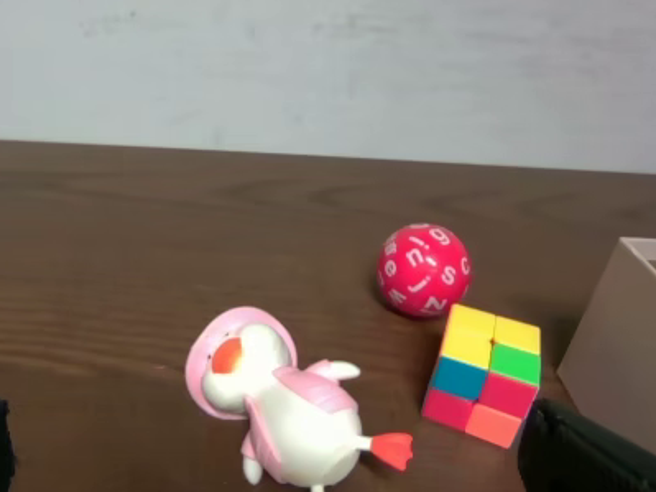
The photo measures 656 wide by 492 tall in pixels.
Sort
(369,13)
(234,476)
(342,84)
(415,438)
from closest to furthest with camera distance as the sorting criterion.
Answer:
1. (234,476)
2. (415,438)
3. (369,13)
4. (342,84)

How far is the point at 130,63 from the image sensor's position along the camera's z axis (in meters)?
0.532

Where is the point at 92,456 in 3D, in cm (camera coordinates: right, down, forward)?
(-12.1, 10.8, 26.2)

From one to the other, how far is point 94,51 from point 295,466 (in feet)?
1.530

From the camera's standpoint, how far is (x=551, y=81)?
590 mm

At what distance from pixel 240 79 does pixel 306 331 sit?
1.018ft

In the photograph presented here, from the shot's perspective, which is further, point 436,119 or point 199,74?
point 436,119

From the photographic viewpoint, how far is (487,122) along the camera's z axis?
0.609 meters

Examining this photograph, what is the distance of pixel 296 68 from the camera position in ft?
1.815

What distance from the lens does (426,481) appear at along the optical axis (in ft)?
0.921

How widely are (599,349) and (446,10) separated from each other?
35.9cm

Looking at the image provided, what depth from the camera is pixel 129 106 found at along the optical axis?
0.556 metres

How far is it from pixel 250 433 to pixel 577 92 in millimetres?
521

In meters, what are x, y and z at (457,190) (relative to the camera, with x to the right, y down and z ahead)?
(0.132, -0.059, 0.578)

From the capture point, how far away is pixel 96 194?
487 mm

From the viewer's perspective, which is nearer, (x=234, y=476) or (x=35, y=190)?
(x=234, y=476)

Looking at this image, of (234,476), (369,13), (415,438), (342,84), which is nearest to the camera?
(234,476)

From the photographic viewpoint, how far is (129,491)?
0.250m

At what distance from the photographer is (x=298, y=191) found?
0.537 m

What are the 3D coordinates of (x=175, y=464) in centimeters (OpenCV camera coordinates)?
(-7.8, 11.2, 26.6)

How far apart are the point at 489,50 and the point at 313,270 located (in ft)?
1.025

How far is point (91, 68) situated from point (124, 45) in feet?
0.147

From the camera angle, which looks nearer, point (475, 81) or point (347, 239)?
point (347, 239)
